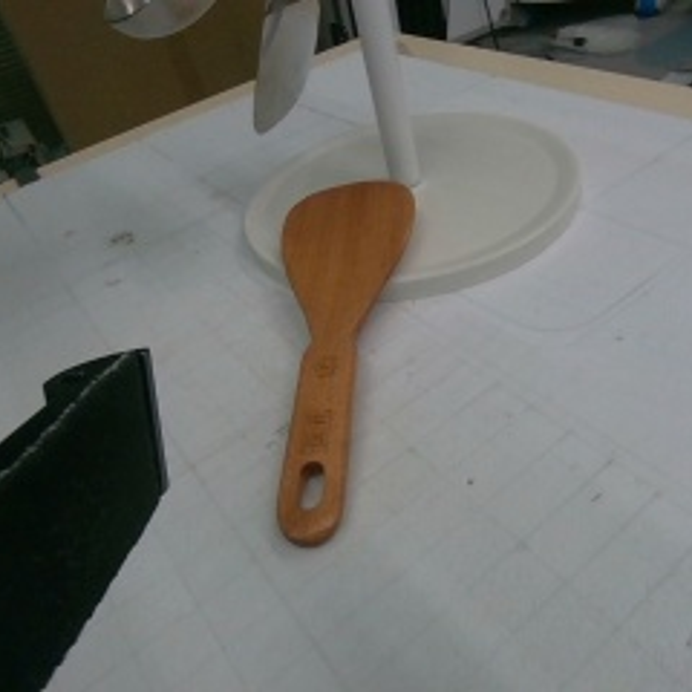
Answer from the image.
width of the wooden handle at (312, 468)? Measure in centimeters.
About 2.3 cm.

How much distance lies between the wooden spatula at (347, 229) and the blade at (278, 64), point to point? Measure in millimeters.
Around 99 mm, point to point.

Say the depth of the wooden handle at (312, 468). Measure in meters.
That's 0.239 m.

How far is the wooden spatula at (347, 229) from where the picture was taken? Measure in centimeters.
Depth: 34.0 cm.

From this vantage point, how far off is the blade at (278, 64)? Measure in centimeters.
That's 34.3 cm.

